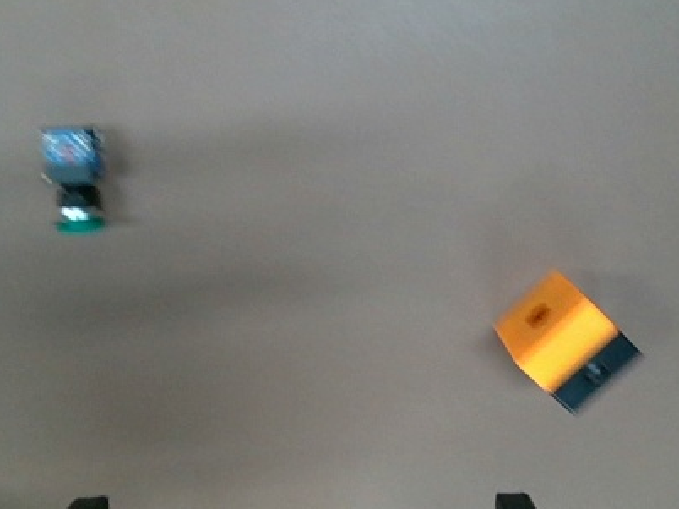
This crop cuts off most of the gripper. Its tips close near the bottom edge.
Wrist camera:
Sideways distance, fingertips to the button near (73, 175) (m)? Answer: Left: 0.188 meters.
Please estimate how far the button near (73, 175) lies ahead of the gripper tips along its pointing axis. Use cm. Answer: 33.1 centimeters.
